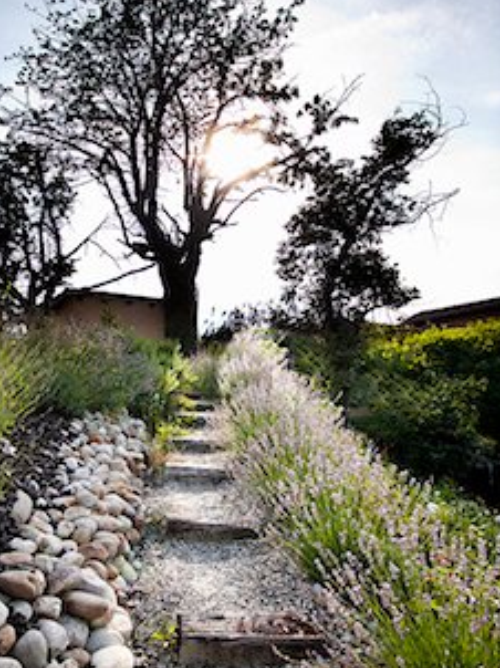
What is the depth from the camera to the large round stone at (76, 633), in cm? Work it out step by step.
Edges: (70, 616), (81, 648)
Real size parallel to the image plane ≈ 13.2 cm
Size in pixels = √((81 − 70)² + (648 − 616)²) = 34 px
Focal length ≈ 620 px
Distance from the camera = focal length × real size / size in pixels = 620 × 13.2 / 34 = 240.7 cm
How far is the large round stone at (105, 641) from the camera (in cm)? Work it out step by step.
Edges: (86, 648), (123, 636)
Real size parallel to the image plane ≈ 15.1 cm
Size in pixels = √((123 − 86)² + (648 − 636)²) = 39 px
Distance from the camera = focal length × real size / size in pixels = 620 × 15.1 / 39 = 240.1 cm
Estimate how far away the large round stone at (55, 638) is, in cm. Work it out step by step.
Edges: (46, 619), (62, 655)
Real size parallel to the image plane ≈ 14.2 cm
Size in pixels = √((62 − 46)² + (655 − 619)²) = 39 px
Distance from the camera = focal length × real size / size in pixels = 620 × 14.2 / 39 = 225.7 cm
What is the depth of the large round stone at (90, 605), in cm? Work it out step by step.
Edges: (63, 598), (110, 612)
Real size parallel to the image plane ≈ 19.5 cm
Size in pixels = √((110 − 63)² + (612 − 598)²) = 49 px
Distance from the camera = focal length × real size / size in pixels = 620 × 19.5 / 49 = 246.7 cm
